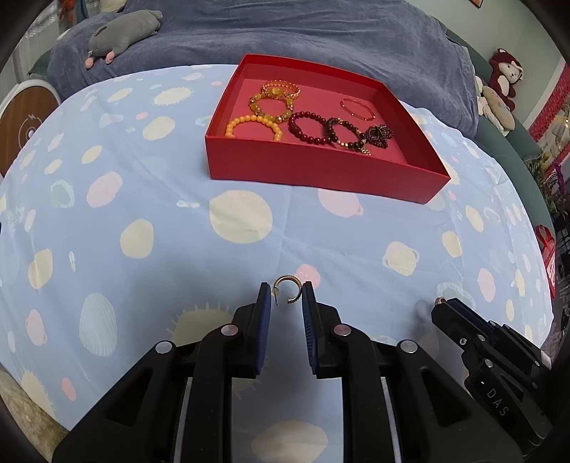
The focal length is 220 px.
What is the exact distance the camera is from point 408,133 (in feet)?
0.81

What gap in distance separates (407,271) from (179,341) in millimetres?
191

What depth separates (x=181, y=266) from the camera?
144 millimetres

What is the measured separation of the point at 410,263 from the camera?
0.583ft

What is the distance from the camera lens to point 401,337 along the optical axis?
0.470 ft

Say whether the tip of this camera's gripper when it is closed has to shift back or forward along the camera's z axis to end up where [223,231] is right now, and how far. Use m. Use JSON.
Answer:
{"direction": "forward", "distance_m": 0.033}

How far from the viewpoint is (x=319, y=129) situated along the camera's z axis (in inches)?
9.84

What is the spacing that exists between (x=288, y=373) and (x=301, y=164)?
157mm

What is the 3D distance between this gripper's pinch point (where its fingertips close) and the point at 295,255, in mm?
38

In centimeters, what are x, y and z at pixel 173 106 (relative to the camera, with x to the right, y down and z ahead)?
(-15.6, -17.3, 23.9)

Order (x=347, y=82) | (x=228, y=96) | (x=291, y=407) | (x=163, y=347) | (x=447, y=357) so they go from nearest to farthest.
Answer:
(x=163, y=347)
(x=291, y=407)
(x=447, y=357)
(x=228, y=96)
(x=347, y=82)

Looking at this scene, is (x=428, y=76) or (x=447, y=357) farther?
(x=428, y=76)

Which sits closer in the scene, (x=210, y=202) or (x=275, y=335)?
(x=275, y=335)

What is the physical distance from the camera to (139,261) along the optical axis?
139 millimetres

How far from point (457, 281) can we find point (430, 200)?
0.342 feet

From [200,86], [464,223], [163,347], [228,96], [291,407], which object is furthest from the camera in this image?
[200,86]

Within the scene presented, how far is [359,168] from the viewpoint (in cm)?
17.7

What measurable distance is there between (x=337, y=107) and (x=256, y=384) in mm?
353

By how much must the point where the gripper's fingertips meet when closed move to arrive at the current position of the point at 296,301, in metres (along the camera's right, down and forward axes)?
(0.008, 0.014, 0.017)

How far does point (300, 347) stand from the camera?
0.432 feet

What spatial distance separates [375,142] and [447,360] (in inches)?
10.58

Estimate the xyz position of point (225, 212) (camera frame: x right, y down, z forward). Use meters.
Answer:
(-0.049, -0.016, 0.172)

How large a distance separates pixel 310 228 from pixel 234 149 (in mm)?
87

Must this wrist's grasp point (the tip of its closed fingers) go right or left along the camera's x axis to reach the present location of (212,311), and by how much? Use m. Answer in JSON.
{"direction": "left", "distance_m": 0.049}

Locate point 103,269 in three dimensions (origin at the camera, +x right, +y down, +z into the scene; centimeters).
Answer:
(-14.5, 3.0, 12.8)

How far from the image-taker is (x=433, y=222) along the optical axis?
0.689 feet

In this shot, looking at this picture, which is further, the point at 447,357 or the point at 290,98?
the point at 290,98
